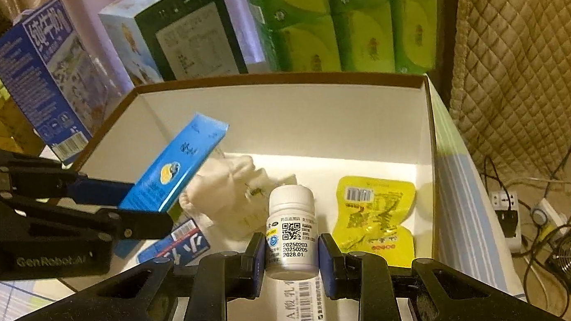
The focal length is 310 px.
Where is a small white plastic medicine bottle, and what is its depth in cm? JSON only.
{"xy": [291, 228], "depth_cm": 12.3}
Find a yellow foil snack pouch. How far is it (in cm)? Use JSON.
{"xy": [371, 216], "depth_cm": 27.4}
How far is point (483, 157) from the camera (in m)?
0.590
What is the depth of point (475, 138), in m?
0.549
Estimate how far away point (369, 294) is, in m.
0.072
